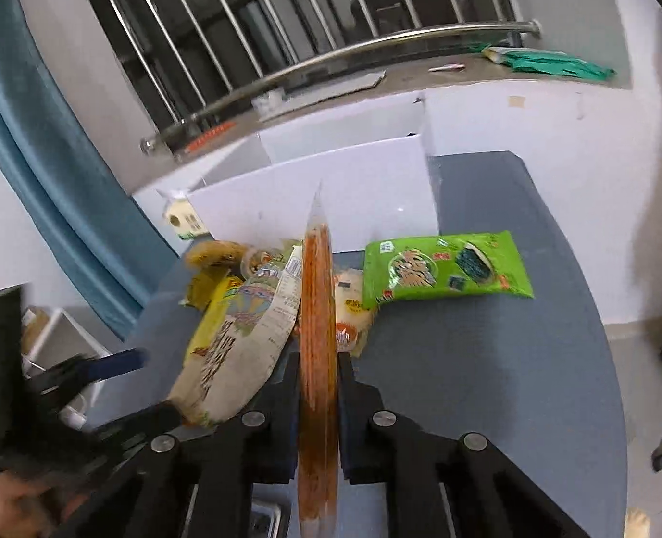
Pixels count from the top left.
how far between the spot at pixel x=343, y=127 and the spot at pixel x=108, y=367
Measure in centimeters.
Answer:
43.1 centimeters
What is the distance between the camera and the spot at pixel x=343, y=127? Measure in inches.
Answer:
16.5 inches
